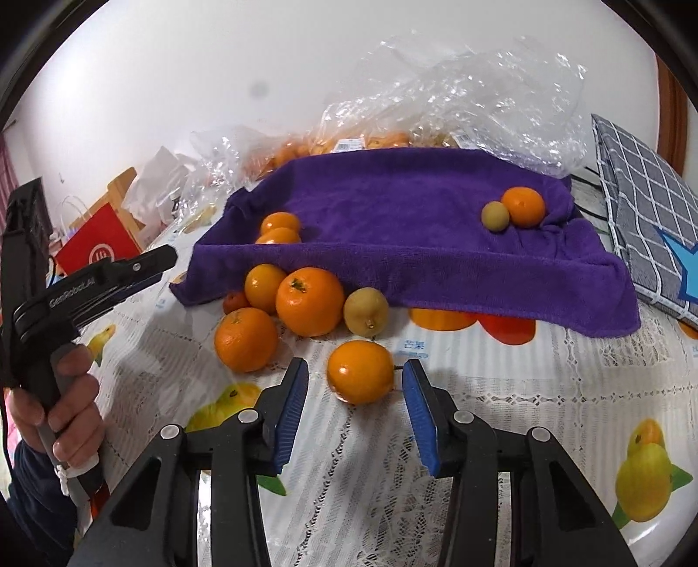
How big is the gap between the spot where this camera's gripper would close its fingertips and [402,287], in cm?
5.9

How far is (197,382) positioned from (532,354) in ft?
0.691

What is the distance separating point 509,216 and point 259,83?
544mm

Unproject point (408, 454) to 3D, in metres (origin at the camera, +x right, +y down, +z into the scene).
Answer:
(0.025, 0.072, 0.107)

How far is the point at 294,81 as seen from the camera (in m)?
0.391

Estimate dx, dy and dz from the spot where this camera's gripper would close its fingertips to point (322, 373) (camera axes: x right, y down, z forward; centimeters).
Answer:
(-1.9, 0.6, 1.8)

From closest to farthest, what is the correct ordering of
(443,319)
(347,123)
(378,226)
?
(443,319) → (378,226) → (347,123)

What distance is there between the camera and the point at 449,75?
0.270m

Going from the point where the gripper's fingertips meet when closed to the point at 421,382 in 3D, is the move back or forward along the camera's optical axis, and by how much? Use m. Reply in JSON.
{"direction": "back", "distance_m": 0.036}

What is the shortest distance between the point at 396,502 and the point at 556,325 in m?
0.136

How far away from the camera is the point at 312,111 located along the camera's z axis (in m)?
0.433

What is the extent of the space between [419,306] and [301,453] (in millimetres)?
109

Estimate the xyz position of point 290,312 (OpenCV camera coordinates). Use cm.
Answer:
(-3.6, 0.9, 14.9)

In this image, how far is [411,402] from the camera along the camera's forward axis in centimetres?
9.5

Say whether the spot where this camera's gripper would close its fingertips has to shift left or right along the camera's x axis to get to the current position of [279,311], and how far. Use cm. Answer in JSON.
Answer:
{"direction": "left", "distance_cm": 4.5}

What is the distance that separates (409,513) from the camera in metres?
0.086

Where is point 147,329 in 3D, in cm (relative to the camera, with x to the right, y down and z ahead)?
(-20.2, 3.2, 20.4)

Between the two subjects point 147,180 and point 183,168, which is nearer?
point 147,180

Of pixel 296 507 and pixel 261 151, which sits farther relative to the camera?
pixel 261 151

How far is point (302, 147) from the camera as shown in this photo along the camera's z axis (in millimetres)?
424

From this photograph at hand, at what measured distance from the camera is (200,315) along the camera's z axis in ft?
0.665

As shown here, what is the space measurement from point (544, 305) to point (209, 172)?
477 mm

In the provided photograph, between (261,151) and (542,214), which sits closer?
(542,214)

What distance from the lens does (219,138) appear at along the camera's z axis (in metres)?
0.313

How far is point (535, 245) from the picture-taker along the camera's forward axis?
0.571 ft

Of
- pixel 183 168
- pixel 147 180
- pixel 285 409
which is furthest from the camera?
pixel 183 168

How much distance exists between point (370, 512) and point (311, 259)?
0.147 metres
